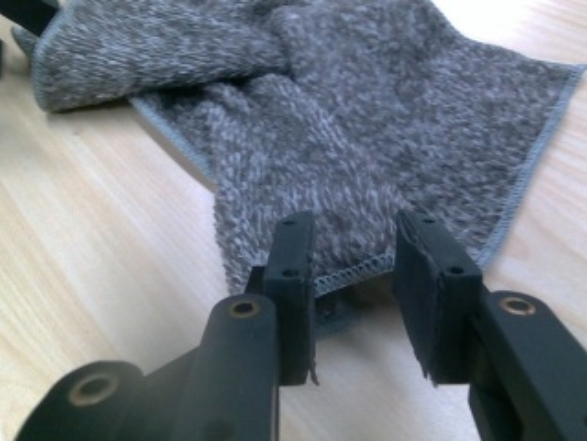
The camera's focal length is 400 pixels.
distance from camera to the spot at pixel (x=569, y=28), in cm? Just the number.
22.5
Need the closer of the spot at pixel (x=288, y=22) and the spot at pixel (x=125, y=245) to the camera.
spot at pixel (x=125, y=245)
From this vantage point, how far off is the spot at pixel (x=496, y=100), in cm? Just the number.
19.7
Estimate depth: the spot at pixel (x=586, y=151). Use cm. Just the number.
17.4
Let me know whether the spot at pixel (x=433, y=252) is farther from the camera than 10 centimetres. (yes/no)
No
Camera-to-spot at pixel (x=325, y=100) range, in cm? Just the number.
19.0
Could you tell me how far apart the spot at pixel (x=433, y=252) and the spot at pixel (x=125, y=245) really are, in cm? Just the number.
13.6
